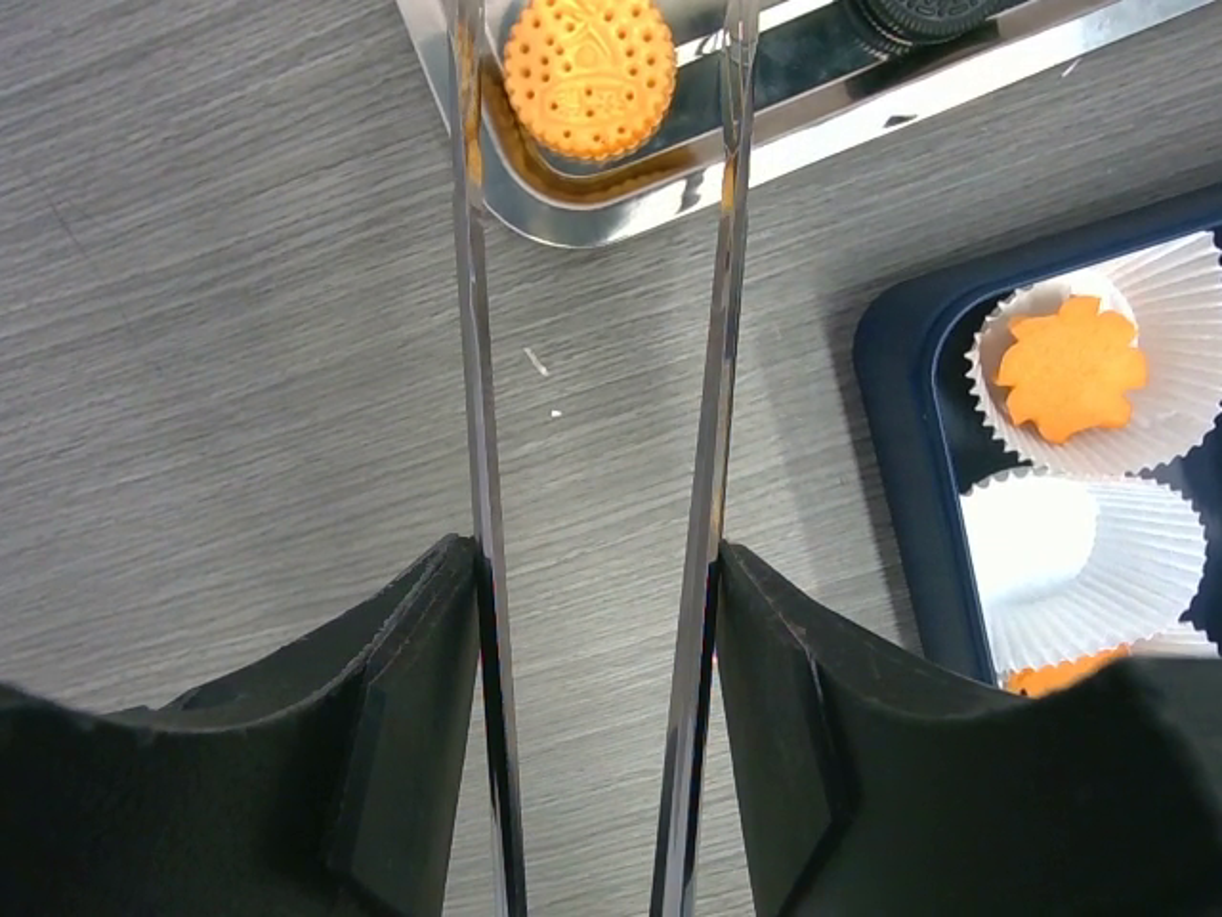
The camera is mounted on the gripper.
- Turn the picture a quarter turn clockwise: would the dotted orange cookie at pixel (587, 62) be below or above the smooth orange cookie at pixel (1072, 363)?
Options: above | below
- above
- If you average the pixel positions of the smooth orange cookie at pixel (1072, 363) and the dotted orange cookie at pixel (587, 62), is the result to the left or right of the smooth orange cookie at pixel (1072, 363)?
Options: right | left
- left
